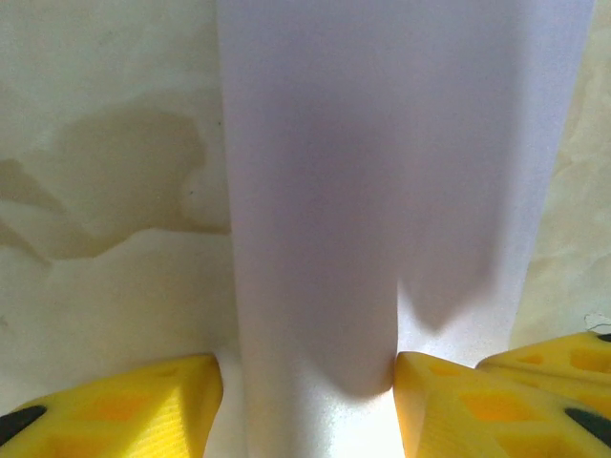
**What depth does the camera see the spot at pixel (128, 294) at in centimetres? Reply in plain English.**
From the lens, the spot at pixel (128, 294) is about 7.8 cm away.

**Tell me if the spot at pixel (359, 16) is nearer to the camera than 3 cm.**
no

**In this picture, how far from the camera is the spot at pixel (205, 96) in centimetres? Reply in plain English.**
The spot at pixel (205, 96) appears at a camera distance of 6.9 cm.

